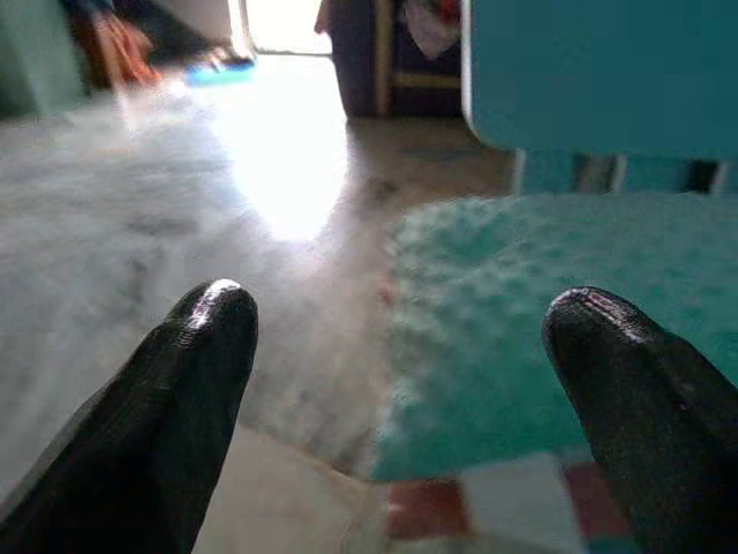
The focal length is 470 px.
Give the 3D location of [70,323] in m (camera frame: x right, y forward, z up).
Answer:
(-0.595, 0.910, -0.088)

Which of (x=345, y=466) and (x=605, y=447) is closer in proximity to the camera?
(x=605, y=447)

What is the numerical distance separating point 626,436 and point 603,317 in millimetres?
22

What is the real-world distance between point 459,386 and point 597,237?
0.477ft

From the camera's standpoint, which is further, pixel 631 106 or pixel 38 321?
pixel 38 321

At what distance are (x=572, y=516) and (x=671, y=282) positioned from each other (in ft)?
0.448

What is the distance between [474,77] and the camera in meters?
0.399

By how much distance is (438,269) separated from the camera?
0.306m

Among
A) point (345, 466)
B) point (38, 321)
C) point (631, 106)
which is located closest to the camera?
point (631, 106)

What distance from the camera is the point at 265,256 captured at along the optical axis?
3.661 ft

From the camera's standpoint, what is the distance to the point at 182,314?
8.4cm

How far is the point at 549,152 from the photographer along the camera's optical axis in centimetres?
42.5

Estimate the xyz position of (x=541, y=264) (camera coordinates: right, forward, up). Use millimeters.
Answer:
(102, 287, 8)

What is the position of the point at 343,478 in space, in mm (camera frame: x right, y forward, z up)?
(-47, 687, -293)

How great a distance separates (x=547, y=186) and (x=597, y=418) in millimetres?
391

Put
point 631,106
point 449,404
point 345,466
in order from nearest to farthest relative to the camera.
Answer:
point 449,404, point 631,106, point 345,466

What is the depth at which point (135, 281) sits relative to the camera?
40.31 inches

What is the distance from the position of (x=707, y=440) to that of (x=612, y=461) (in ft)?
0.064

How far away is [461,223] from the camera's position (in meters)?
0.349

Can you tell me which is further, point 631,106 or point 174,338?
point 631,106

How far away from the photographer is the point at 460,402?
233 mm

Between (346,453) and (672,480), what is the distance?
70.3 centimetres

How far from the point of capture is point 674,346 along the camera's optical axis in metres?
0.074
